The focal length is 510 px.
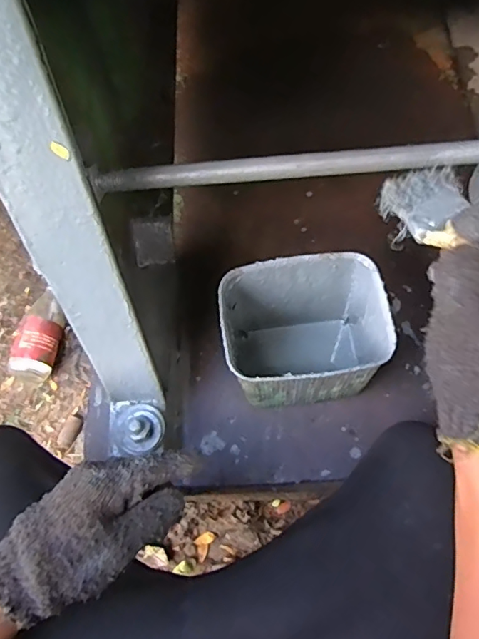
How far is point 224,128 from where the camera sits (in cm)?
102.3

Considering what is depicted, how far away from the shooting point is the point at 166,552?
0.73 m

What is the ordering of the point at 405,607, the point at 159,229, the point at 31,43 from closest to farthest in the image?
the point at 31,43, the point at 405,607, the point at 159,229

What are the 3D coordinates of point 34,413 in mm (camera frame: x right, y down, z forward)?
(-332, 153, 827)

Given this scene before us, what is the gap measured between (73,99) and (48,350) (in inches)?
18.23

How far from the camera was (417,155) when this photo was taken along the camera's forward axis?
0.42 m

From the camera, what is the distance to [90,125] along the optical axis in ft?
1.69

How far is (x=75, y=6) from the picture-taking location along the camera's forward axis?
483 millimetres

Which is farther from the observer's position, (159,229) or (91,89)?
(159,229)

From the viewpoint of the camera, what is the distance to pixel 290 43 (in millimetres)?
931

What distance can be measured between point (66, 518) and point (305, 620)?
0.20 metres

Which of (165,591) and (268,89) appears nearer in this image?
(165,591)

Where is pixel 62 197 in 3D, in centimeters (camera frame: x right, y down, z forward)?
(-12.2, -8.4, 35.3)

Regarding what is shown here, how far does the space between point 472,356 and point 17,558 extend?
318 mm

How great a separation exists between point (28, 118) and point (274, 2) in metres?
0.73

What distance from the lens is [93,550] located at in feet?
1.14

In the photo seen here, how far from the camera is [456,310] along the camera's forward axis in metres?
0.30

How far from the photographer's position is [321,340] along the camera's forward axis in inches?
24.44

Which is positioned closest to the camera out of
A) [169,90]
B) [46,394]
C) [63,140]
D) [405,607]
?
[63,140]

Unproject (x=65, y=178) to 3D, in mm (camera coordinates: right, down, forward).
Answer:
(-116, -94, 341)

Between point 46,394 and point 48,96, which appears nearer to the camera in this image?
point 48,96

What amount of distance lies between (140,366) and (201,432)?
14.5 cm

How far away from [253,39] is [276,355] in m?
0.62
